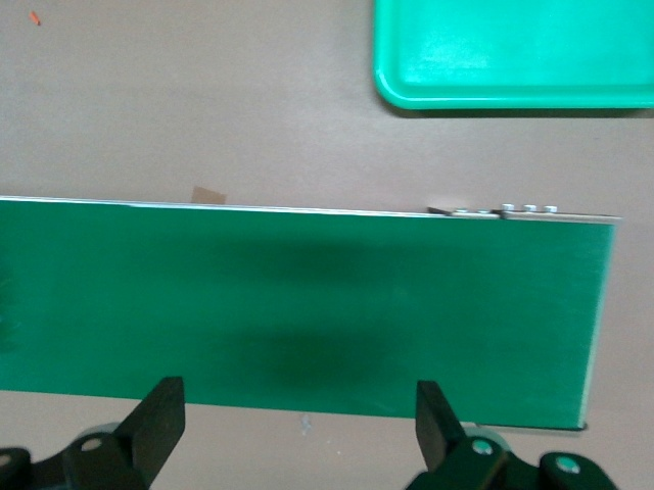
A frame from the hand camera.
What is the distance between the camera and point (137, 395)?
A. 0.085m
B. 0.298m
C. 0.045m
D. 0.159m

B. 0.298m

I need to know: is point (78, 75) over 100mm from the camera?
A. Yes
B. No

A. Yes

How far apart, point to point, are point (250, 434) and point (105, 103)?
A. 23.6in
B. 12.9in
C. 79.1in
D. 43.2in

B. 12.9in

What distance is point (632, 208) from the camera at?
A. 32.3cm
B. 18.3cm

A. 32.3cm

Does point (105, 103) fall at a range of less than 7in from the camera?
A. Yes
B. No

B. No

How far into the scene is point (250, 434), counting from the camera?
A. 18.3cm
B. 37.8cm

B. 37.8cm

